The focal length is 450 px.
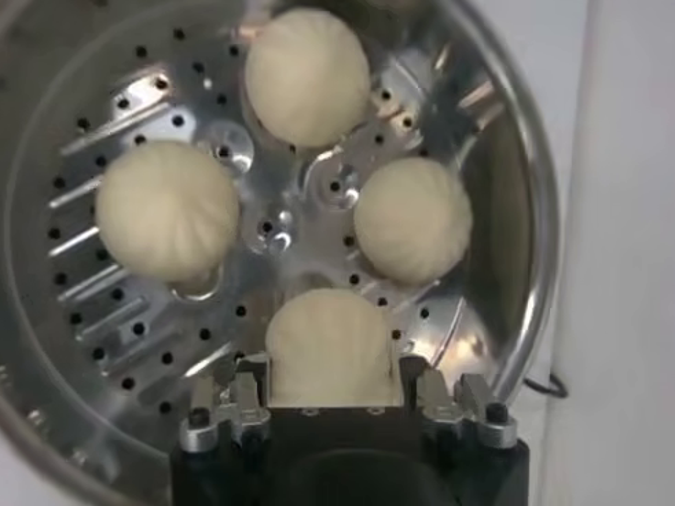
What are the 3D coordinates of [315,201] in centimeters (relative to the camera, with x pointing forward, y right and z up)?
(28.5, -1.4, 3.2)

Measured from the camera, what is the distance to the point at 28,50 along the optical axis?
0.207 m

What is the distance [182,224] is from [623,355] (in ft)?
1.661

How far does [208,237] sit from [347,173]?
0.340 ft

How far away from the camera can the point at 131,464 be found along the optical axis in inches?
8.38

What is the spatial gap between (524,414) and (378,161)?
34.1 cm

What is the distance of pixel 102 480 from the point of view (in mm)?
179

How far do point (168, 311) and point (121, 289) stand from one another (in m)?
0.029

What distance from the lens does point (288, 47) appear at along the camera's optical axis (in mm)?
248

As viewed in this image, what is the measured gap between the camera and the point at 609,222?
0.518m

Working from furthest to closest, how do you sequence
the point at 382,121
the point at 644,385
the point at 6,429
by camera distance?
the point at 644,385 → the point at 382,121 → the point at 6,429

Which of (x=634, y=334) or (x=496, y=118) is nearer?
(x=496, y=118)

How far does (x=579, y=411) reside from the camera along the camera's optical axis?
492 millimetres

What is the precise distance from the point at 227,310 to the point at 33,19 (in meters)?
0.171

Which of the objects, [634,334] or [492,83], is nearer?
[492,83]

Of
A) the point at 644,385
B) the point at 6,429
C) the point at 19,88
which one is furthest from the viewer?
the point at 644,385

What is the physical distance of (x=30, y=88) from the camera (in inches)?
8.94

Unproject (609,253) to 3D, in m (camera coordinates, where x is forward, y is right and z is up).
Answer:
(0.518, 0.302, -0.001)

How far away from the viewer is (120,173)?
217 mm

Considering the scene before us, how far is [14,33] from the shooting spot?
7.46 inches

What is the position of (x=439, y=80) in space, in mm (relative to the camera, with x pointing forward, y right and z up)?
(285, 62, 106)

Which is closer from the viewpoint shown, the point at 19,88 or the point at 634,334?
the point at 19,88
